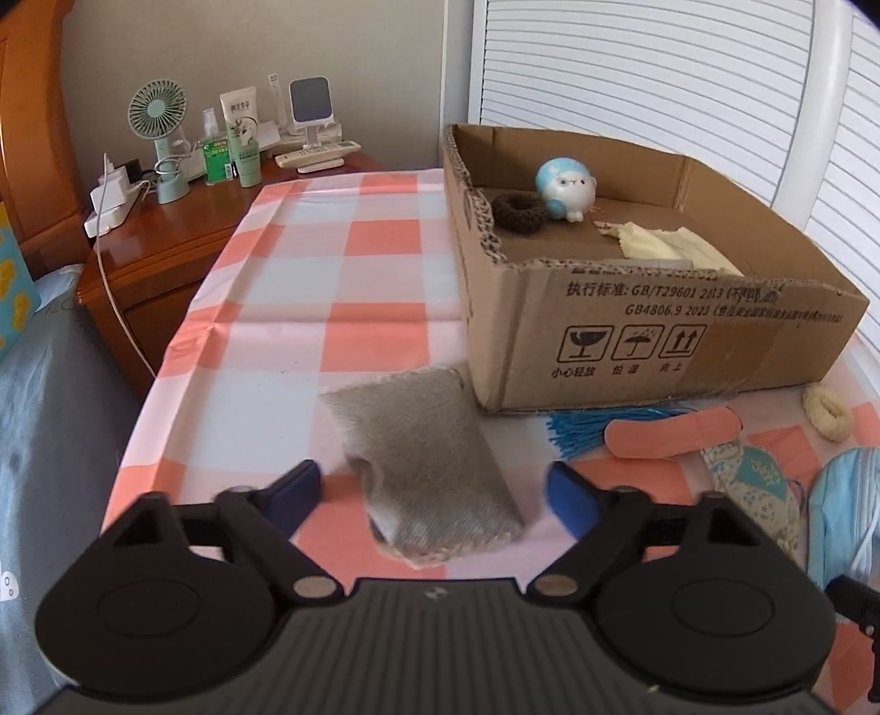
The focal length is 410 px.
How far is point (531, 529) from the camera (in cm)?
14.5
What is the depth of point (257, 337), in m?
0.211
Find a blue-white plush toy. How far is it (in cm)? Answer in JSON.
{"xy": [567, 190], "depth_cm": 26.9}
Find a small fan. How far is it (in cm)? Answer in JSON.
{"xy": [157, 116], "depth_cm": 43.3}
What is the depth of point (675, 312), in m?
0.139
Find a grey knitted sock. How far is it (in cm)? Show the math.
Pixel: (429, 451)
Edge pixels: (362, 490), (487, 441)
Span in pixels = sqrt((487 - 362)**2 + (490 - 441)**2) = 134 px
Real span ~ 4.9 cm
Depth = focal length * real span / span in pixels = 410 * 4.9 / 134 = 15.0 cm
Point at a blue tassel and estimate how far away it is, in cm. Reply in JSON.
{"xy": [583, 432], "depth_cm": 17.1}
